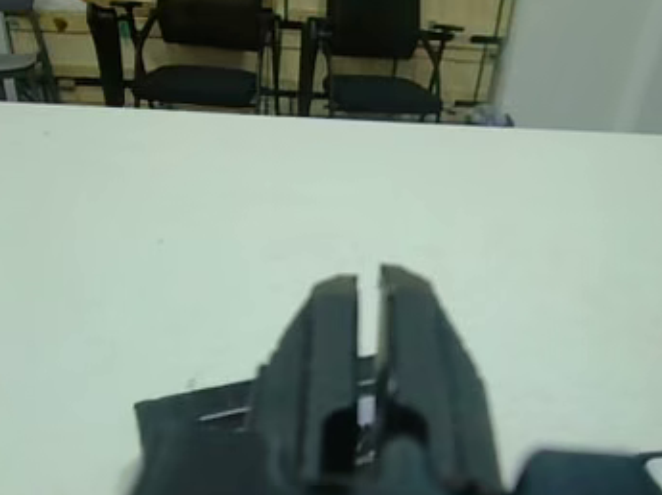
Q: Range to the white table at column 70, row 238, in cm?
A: Maybe 36.1 centimeters.
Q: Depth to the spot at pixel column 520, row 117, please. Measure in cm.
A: I'd say 285.4 centimeters.
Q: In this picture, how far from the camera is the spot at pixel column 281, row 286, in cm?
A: It's about 32.3 centimeters away.
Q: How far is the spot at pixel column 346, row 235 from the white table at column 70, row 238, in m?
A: Around 0.173 meters, point to point.
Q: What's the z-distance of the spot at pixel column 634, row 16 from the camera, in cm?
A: It's about 258.6 centimeters away.
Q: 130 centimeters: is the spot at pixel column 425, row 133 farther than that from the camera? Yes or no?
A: no
